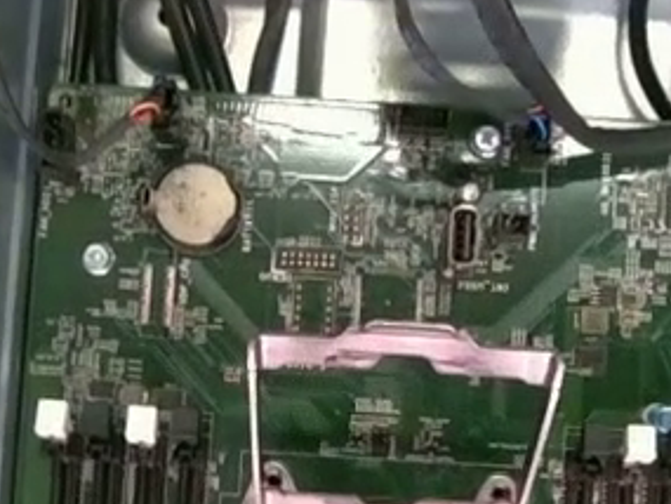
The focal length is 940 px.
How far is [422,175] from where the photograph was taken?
239mm

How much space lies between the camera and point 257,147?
0.788 ft

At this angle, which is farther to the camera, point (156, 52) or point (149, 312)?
point (156, 52)

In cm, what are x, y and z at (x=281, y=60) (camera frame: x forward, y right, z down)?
(26.0, -1.4, -5.1)

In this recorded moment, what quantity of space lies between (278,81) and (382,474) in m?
0.108

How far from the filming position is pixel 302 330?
232 millimetres

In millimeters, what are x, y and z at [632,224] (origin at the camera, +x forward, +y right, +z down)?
(236, 75, -7)

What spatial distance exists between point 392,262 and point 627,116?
0.077 meters

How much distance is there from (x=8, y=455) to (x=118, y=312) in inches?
1.72

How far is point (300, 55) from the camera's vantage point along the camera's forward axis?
0.260 metres

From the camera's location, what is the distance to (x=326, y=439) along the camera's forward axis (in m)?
0.227

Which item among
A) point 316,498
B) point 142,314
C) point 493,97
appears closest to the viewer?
point 316,498

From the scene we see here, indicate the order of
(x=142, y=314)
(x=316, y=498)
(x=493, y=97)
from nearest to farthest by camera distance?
(x=316, y=498) → (x=142, y=314) → (x=493, y=97)

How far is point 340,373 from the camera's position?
0.753 feet

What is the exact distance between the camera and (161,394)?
0.750 feet

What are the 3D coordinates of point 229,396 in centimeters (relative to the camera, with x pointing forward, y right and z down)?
(22.9, -2.6, 3.6)

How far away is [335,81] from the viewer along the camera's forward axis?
25.8cm

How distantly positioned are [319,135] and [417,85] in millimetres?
34

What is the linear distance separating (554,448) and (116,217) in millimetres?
123

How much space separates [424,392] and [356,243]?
0.041m

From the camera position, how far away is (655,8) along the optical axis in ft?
0.856

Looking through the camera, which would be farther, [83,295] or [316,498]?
[83,295]

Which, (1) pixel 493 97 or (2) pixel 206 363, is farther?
(1) pixel 493 97
